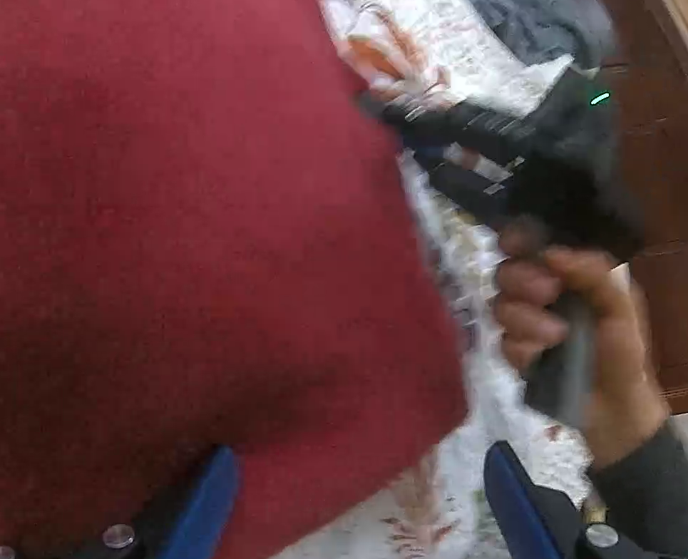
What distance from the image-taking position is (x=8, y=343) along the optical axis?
0.085 metres

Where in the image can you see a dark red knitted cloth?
[160, 216]

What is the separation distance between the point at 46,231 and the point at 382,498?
192 millimetres

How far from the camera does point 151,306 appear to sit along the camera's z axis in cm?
11.7

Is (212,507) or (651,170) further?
(651,170)

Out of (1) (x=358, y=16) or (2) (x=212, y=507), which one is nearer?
(2) (x=212, y=507)

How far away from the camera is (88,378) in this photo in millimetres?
99

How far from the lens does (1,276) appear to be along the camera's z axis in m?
0.086

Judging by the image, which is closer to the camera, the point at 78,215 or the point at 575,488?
the point at 78,215

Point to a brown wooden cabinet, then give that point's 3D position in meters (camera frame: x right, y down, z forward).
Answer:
(674, 159), at (0.901, -0.375, 0.942)

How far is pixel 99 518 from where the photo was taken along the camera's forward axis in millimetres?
92

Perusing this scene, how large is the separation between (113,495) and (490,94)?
61.5 centimetres

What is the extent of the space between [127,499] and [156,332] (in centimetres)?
4.8

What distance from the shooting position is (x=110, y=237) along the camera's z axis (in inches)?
4.37

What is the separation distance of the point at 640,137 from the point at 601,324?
109.9cm

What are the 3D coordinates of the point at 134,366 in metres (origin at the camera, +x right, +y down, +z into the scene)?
(-0.058, 0.022, 0.109)

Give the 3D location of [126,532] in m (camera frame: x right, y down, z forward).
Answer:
(-0.045, 0.049, 0.069)

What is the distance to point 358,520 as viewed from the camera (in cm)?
18.6

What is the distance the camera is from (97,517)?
0.091 metres
